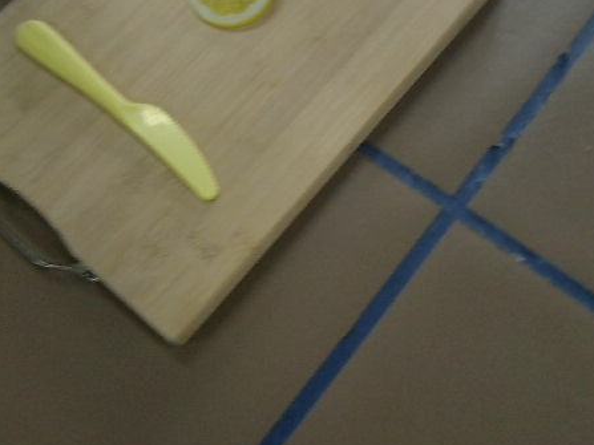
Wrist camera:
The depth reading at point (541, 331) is 35 centimetres.
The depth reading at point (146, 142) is 39 centimetres.
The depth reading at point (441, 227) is 37 centimetres.
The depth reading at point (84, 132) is 40 centimetres.
